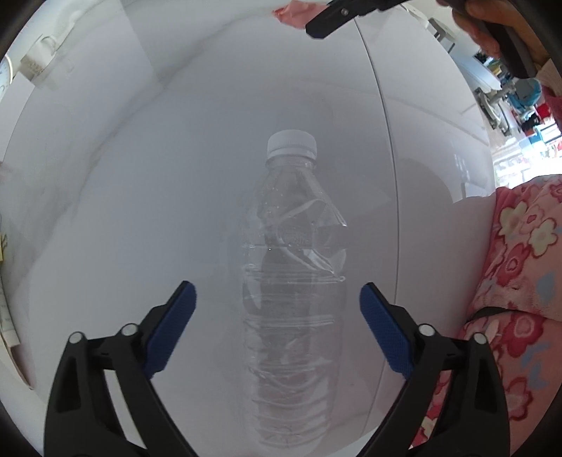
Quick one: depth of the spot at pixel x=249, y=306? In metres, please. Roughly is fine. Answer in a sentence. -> The spot at pixel x=249, y=306 sits 0.15 metres from the camera.
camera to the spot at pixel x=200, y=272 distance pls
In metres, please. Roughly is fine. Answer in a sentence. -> In camera coordinates, the spot at pixel x=200, y=272 has a depth of 0.15 metres.
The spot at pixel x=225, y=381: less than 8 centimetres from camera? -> no
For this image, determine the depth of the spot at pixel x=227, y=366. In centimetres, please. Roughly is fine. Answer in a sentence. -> The camera sees the spot at pixel x=227, y=366 at a depth of 15 centimetres.
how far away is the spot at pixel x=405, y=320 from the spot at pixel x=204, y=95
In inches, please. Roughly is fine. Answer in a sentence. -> Measured point to point, the spot at pixel x=204, y=95 and the spot at pixel x=405, y=320 are 9 inches apart.
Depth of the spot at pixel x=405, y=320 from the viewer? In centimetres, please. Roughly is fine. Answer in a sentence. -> The spot at pixel x=405, y=320 has a depth from the camera of 8 centimetres.
